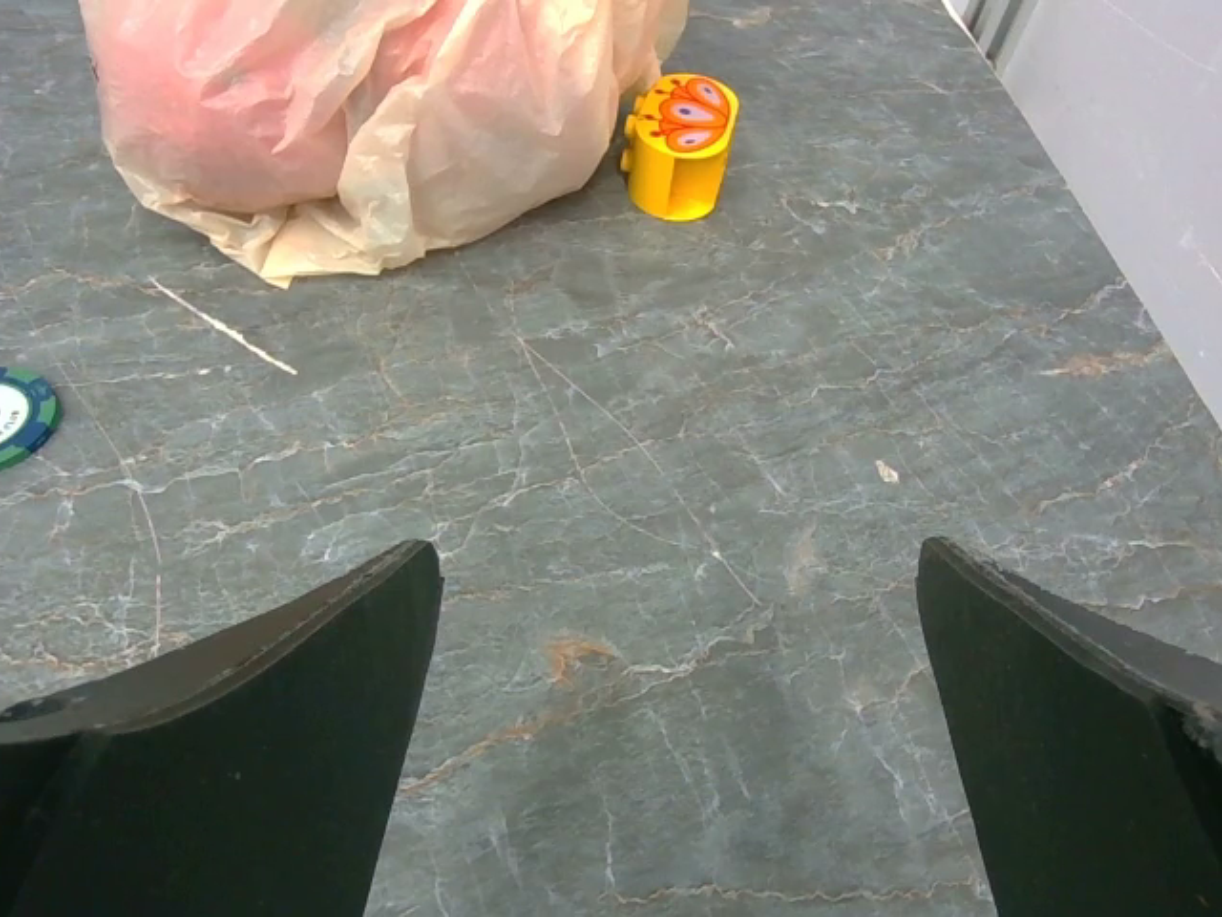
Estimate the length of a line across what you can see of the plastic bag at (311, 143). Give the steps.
True span ≈ 16.1 cm
Endpoints: (105, 143), (608, 143)
Apparent span = 608 − 105 = 503 px
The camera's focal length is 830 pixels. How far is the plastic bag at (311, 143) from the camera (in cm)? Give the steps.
Depth = focal length × true span ÷ apparent span = 830 × 16.1 ÷ 503 = 26.6 cm
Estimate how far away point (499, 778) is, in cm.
20.5
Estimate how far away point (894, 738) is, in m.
0.23
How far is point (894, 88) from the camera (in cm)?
44.5
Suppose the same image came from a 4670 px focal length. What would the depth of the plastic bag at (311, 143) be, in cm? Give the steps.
Depth = focal length × true span ÷ apparent span = 4670 × 16.1 ÷ 503 = 149.5 cm
